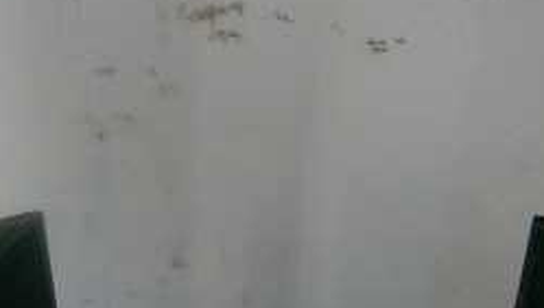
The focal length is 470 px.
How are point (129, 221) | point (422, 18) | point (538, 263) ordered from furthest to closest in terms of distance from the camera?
point (129, 221) → point (422, 18) → point (538, 263)

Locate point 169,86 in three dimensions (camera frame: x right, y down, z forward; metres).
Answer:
(-0.049, -0.032, 0.223)

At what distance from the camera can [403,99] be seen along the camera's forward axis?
0.223 metres

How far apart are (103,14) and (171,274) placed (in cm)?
13.2

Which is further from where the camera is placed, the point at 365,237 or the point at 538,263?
the point at 365,237

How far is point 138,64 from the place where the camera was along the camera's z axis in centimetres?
22.1

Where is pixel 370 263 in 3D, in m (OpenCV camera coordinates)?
(0.049, 0.055, 0.239)

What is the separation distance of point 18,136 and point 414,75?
19.2 cm

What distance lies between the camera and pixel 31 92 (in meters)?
0.224

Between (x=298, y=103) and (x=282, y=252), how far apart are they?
75 millimetres

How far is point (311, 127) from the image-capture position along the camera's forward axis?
0.226 m

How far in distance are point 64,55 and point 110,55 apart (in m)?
0.022

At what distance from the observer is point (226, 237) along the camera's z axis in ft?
0.779

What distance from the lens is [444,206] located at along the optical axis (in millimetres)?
233

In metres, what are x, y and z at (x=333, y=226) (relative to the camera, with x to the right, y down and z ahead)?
(0.030, 0.036, 0.235)

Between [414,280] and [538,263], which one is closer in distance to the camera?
[538,263]

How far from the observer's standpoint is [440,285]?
9.48 inches

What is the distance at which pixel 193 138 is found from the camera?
0.228 metres

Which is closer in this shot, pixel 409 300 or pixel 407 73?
pixel 407 73

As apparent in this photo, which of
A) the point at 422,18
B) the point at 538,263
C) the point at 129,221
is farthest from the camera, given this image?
the point at 129,221

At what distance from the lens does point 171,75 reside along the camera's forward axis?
22.2cm

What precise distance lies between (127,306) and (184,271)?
3.9cm

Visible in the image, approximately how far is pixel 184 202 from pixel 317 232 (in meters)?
0.068
